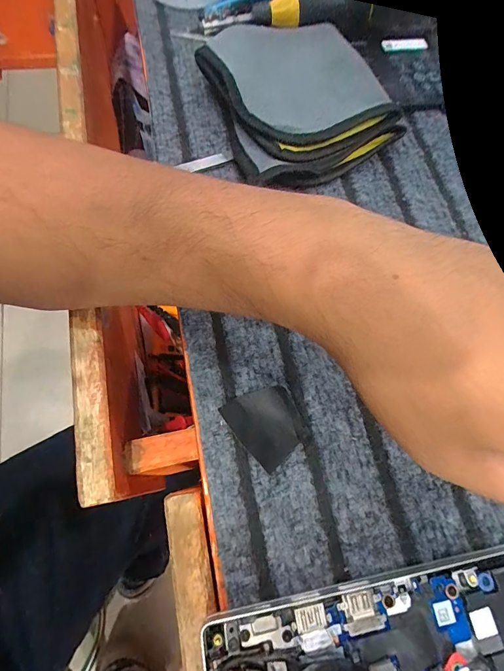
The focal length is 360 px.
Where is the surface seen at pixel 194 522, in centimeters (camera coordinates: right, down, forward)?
(-2.8, 9.0, 17.6)

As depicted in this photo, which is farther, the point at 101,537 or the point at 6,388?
the point at 6,388

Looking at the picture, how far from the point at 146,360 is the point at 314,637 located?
0.784 ft

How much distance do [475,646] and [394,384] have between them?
12.9 centimetres

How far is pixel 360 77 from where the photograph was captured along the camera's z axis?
0.267m

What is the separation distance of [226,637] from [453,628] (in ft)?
0.319

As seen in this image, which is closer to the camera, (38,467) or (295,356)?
(295,356)

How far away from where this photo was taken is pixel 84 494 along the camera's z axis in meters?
0.174

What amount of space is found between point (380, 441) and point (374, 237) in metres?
0.117

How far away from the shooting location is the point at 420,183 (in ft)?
0.866

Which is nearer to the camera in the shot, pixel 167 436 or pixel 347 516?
pixel 347 516

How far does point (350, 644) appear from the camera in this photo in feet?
0.488

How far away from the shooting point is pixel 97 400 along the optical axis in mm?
189

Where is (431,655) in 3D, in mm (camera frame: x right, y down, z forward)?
(74, 133, 151)

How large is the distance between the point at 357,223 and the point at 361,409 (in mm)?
110

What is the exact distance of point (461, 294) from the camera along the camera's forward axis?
113mm

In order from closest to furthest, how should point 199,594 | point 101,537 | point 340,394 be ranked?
point 199,594 → point 340,394 → point 101,537

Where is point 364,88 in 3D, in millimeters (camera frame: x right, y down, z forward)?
(82, -179, 264)

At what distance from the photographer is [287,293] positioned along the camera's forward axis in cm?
12.6

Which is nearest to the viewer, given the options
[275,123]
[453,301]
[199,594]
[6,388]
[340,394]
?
[453,301]

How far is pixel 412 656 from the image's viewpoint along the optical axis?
0.151 meters

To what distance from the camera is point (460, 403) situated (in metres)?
0.109
